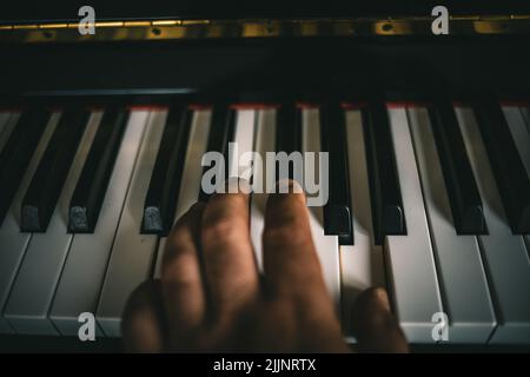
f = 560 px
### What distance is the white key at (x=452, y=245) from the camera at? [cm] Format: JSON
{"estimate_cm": 28.8}

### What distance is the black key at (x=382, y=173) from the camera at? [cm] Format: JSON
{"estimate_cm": 30.5}

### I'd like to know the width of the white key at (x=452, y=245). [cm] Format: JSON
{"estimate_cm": 2.1}

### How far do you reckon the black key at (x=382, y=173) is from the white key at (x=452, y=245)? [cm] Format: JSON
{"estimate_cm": 5.3}

